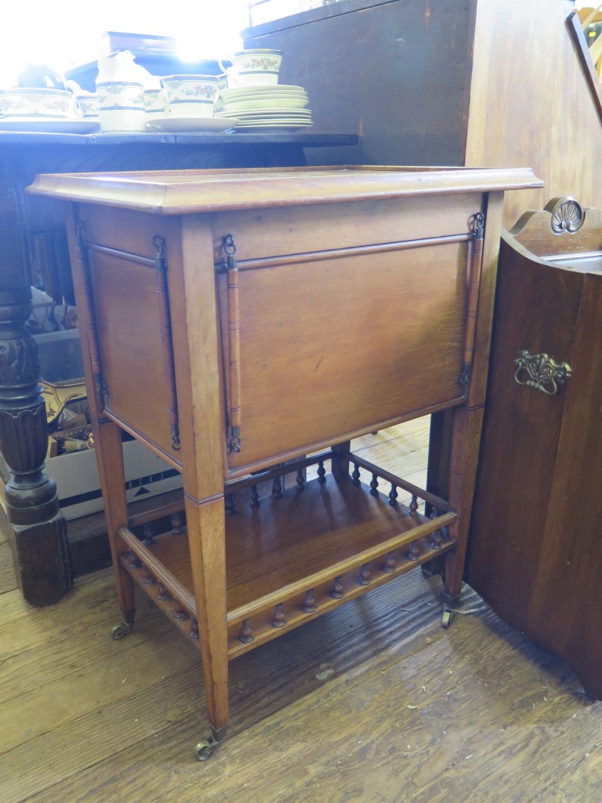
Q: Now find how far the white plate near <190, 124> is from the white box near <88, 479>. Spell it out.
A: Sixty-six centimetres
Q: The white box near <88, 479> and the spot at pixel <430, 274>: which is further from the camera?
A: The white box near <88, 479>
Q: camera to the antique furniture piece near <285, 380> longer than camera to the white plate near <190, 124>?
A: No
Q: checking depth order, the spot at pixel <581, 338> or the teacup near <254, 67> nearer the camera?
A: The spot at pixel <581, 338>
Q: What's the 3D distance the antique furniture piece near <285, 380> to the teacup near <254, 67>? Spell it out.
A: Sixty-eight centimetres
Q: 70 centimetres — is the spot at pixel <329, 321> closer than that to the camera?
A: No
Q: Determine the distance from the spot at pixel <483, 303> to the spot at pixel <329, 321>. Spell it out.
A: Twenty-nine centimetres
